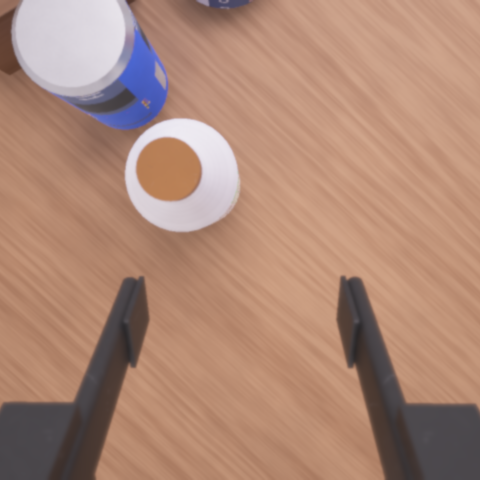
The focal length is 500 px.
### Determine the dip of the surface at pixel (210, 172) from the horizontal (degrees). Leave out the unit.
60

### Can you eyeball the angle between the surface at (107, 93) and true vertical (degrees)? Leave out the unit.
0

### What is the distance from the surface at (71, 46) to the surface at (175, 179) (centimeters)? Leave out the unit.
10.0

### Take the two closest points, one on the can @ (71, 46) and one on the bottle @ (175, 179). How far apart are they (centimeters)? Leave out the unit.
2.9

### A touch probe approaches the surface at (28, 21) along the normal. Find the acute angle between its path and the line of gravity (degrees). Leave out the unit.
0

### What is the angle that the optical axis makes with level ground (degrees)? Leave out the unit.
86

